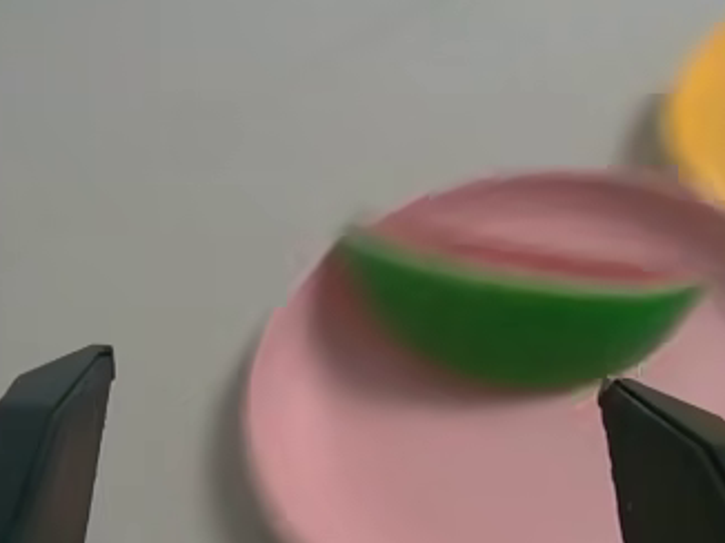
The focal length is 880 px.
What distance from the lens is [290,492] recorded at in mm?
273

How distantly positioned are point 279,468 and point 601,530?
3.95 inches

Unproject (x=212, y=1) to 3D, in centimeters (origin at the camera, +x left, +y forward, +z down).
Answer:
(9.3, 55.1, -16.6)

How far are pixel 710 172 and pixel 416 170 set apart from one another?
0.395 feet

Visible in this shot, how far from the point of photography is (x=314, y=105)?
45.1 cm

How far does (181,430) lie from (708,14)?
0.994 ft

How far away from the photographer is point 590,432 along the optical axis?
28.6cm

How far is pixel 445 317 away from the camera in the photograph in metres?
0.300

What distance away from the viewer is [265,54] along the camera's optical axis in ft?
1.624

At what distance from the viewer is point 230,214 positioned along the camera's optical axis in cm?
40.7

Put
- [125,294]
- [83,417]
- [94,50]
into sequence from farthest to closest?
[94,50] > [125,294] > [83,417]

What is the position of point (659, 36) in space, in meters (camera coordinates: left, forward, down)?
(-0.134, 0.423, -0.106)

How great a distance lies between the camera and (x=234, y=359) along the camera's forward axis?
0.346 meters

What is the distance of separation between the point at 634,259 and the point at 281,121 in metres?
0.198

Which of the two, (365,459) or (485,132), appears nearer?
(365,459)

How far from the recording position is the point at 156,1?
0.570 metres

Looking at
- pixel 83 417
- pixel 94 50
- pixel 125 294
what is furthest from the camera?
pixel 94 50

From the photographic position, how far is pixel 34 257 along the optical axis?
421 mm

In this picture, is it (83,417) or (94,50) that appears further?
(94,50)

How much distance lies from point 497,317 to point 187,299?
0.146 m

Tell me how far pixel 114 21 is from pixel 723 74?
370mm

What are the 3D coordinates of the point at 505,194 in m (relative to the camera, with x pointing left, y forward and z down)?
(-0.054, 0.346, -0.029)

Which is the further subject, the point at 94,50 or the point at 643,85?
the point at 94,50
